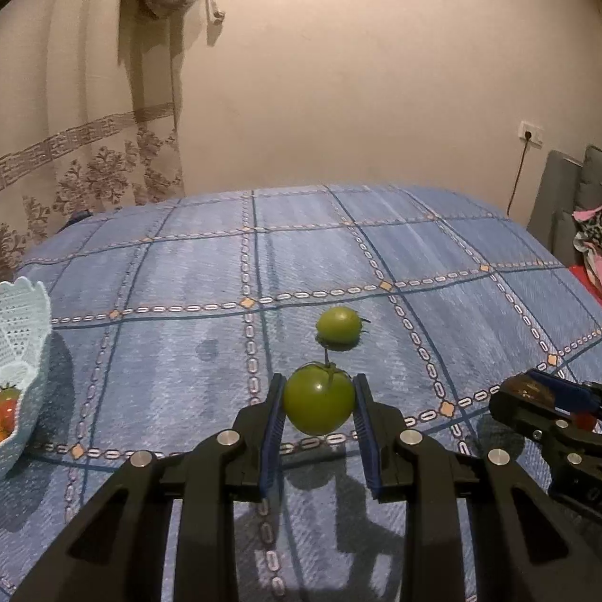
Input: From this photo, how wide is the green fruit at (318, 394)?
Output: 1.1 inches
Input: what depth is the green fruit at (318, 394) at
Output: 4.0 inches
